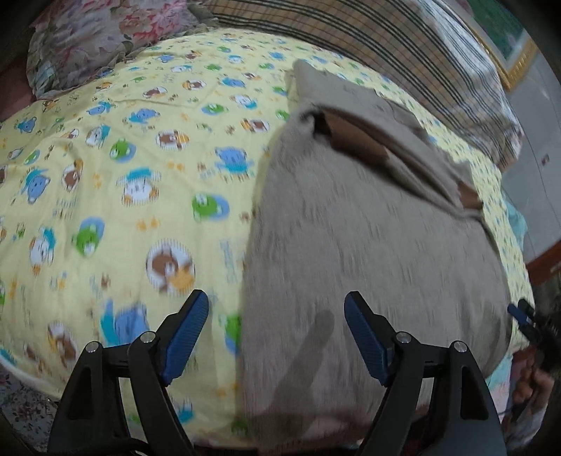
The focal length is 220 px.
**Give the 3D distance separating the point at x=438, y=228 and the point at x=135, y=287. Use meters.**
0.326 m

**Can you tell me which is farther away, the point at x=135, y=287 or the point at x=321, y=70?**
the point at x=321, y=70

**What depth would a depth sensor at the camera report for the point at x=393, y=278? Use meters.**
0.160 m

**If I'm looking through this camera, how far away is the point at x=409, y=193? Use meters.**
0.237 m

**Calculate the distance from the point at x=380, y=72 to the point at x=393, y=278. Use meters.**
0.577 m

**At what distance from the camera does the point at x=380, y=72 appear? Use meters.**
0.414 m

